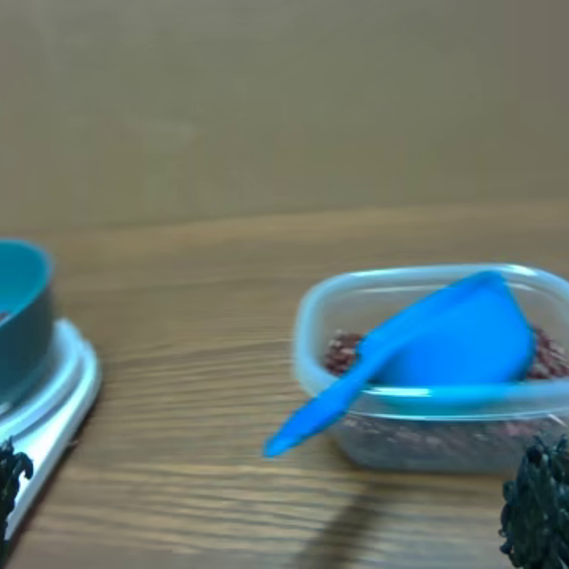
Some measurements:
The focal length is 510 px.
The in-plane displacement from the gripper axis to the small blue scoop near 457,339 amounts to 9 centimetres to the right and 5 centimetres down.
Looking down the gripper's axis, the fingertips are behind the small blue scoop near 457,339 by 14 centimetres.
